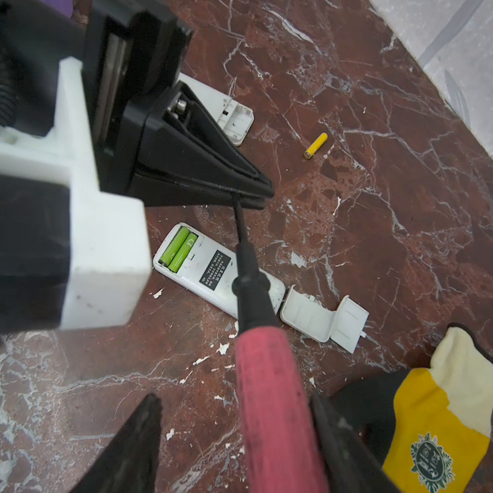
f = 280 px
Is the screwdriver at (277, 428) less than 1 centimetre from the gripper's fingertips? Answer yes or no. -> No.
